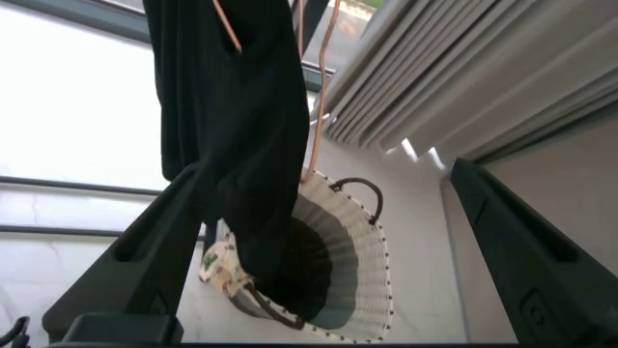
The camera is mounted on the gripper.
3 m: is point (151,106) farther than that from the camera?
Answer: no
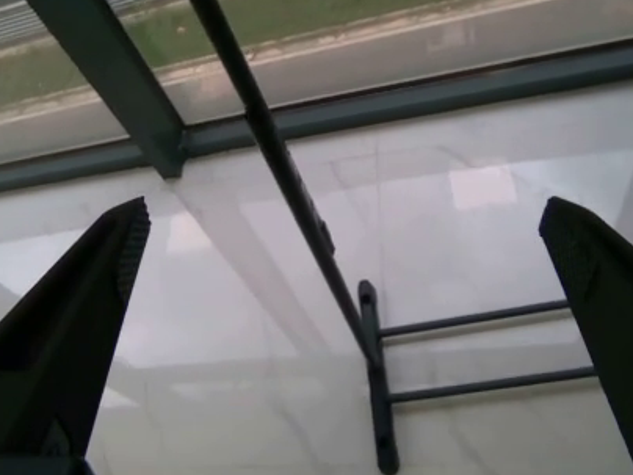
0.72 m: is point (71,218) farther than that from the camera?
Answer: yes
